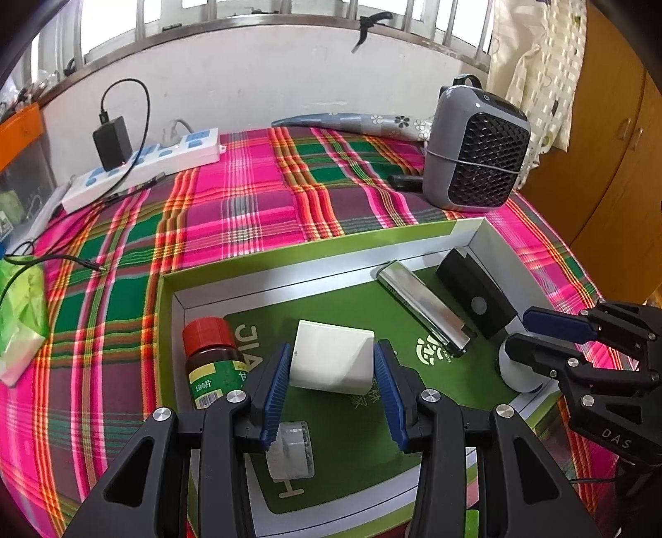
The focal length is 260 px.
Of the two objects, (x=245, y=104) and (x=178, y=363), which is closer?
(x=178, y=363)

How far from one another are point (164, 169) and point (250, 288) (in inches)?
9.01

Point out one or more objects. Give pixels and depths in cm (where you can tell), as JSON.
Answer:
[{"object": "green-lined box", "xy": [314, 252], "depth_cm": 14.8}, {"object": "white power strip", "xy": [145, 165], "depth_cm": 22.8}, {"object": "small clear roll", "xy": [291, 453]}, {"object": "grey fan heater", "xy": [475, 152], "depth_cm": 18.0}, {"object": "black case", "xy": [475, 298], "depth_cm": 15.1}, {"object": "red-capped brown bottle", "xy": [211, 355], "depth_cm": 10.1}]

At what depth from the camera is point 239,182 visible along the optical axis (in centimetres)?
24.4

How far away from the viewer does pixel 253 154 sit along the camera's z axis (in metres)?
0.28

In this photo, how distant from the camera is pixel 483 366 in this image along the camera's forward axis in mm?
139

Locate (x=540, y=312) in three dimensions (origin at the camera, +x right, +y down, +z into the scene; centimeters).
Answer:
(14.2, 2.1, 12.7)

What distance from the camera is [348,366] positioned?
0.379 feet

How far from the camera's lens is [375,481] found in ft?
0.32

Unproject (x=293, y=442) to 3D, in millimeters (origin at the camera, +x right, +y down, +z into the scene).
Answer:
(-15, 64, 87)

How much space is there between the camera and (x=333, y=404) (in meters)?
0.12

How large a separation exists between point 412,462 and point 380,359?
6.4cm

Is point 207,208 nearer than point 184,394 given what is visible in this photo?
No

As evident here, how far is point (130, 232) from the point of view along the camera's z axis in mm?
186

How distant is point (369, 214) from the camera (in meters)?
0.22

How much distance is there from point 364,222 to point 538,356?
16.9 centimetres

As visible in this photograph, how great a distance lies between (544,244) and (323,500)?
1.135 ft

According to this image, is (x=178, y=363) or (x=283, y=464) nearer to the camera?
(x=283, y=464)
